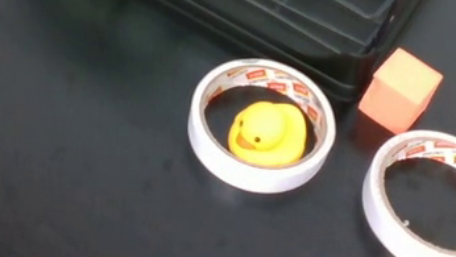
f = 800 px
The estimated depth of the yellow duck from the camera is 48.1 cm.
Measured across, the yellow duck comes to 4.8 cm.
